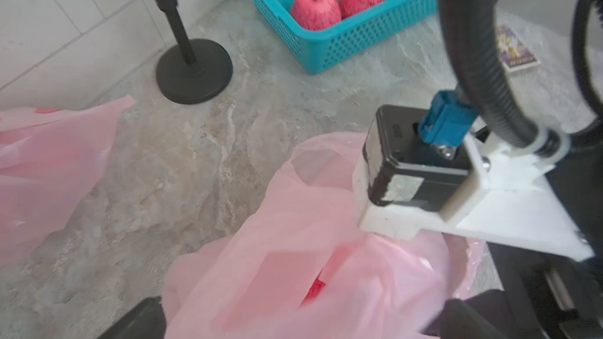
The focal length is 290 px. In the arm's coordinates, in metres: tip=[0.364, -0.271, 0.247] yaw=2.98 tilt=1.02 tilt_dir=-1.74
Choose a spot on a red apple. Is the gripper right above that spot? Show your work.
Red apple: pixel (317, 13)
Spot straight below the gripper: (305, 322)
Offset right in the picture ≈ 0.018 m
Offset up in the picture ≈ 0.351 m
Picture right, in the arm's axes = (cos(yaw), sin(yaw)) = (cos(2.98), sin(2.98)) = (-0.987, 0.161)
Picture up, in the arm's axes = (-sin(yaw), cos(yaw)) = (-0.161, -0.987)
Move = offset right × picture right + offset up × picture up = 0.018 × (-0.987, 0.161) + 0.351 × (-0.161, -0.987) = (-0.074, -0.344) m
Target = tip + move = (0.364, -0.271) + (-0.074, -0.344) = (0.290, -0.615) m
Distance to move = √((-0.074)² + (-0.344)²) = 0.352 m
Lined up (within 0.02 m)? 0.352 ≥ 0.02, so no
